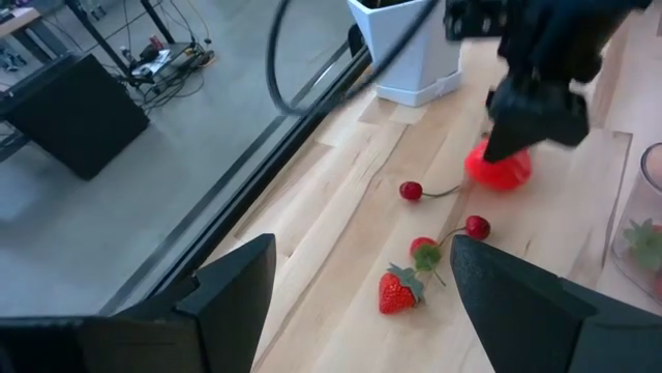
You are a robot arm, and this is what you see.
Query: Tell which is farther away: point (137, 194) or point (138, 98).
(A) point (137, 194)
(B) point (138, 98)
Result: (B)
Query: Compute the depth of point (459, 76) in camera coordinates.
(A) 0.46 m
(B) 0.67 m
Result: (A)
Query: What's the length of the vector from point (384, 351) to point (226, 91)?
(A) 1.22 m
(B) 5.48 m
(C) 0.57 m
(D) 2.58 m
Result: (D)
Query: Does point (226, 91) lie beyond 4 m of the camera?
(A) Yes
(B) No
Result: (B)
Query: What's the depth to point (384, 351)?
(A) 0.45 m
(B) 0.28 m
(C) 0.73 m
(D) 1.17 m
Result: (B)
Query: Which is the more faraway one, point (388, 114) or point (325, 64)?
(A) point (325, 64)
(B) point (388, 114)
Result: (A)
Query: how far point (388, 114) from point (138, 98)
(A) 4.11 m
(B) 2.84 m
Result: (B)
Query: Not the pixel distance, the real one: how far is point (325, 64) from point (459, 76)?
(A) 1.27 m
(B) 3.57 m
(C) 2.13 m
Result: (C)
